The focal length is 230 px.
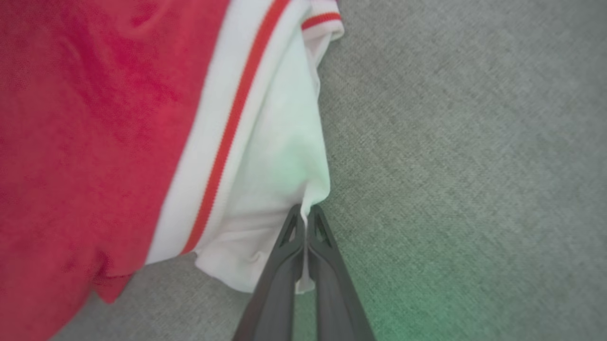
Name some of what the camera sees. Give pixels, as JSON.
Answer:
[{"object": "garment", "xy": [95, 118]}]

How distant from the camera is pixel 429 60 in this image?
9.7cm

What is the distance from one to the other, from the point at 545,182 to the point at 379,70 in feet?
0.263

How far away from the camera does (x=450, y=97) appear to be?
0.095 meters

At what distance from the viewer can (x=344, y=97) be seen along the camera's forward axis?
9.6 cm

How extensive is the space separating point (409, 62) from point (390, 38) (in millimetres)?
13

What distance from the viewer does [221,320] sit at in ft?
0.304

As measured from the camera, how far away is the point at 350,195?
0.092 meters

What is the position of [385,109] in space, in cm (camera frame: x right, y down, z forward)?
(3.3, -2.5, 9.5)

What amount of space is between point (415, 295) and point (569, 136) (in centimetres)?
9.2

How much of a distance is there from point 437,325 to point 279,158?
8.6 centimetres

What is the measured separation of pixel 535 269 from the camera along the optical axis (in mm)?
88

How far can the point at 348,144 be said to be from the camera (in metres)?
0.094

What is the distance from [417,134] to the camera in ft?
0.307

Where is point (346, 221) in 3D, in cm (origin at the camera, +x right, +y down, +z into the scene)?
(1.7, 2.0, 9.2)
